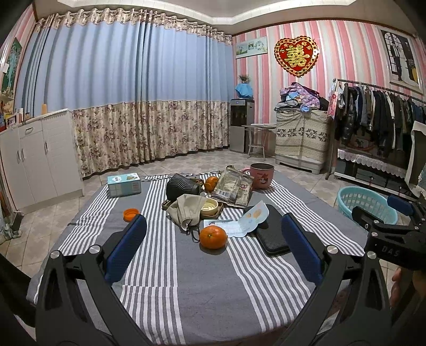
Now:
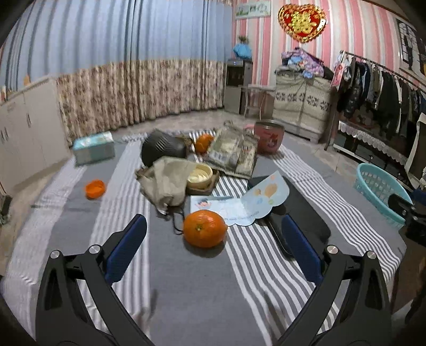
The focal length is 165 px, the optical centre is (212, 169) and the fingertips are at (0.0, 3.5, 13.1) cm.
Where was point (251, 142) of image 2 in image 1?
[247, 181]
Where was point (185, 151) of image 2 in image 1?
[198, 189]
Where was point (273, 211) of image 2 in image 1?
[259, 227]
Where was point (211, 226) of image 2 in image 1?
[217, 233]
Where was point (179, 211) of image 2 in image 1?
[196, 229]
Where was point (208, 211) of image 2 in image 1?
[215, 226]
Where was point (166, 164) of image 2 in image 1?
[186, 198]
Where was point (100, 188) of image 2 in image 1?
[135, 214]
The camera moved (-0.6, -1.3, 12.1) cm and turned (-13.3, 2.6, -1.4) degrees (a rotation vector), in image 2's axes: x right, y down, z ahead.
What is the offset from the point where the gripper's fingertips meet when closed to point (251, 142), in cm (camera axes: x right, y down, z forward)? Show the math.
Same point in image 1: (247, 181)
Lens distortion: too large to triangulate
Depth by eye ≈ 35.3 cm
Right of the camera ≈ 8.5 cm
Down from the camera ≈ -5.9 cm
Offset = (right, down, depth) - fingertips = (8.5, -5.9, 35.3) - (0.0, 3.5, 13.1) = (8.5, -9.4, 22.2) cm
Is that point where the fingertips would close? no
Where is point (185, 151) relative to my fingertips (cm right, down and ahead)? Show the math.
Same point in image 1: (198, 189)
Lens distortion: small
Without the rotation = (198, 189) rotated by (13.3, -2.6, 1.4) degrees = (190, 150)
Parallax in x = 190 - 185 = 5 px, too small to triangulate
Depth by eye ≈ 29.4 cm
Right of the camera = (x - centre x) × depth / focal length = (185 - 212) × 29.4 / 165 = -4.8 cm
Down from the camera = (y - centre y) × depth / focal length = (151 - 169) × 29.4 / 165 = -3.2 cm
Offset = (right, down, depth) - fingertips = (-4.8, -3.2, 29.4) - (0.0, 3.5, 13.1) = (-4.8, -6.7, 16.3) cm
Is that point where the fingertips would close? no
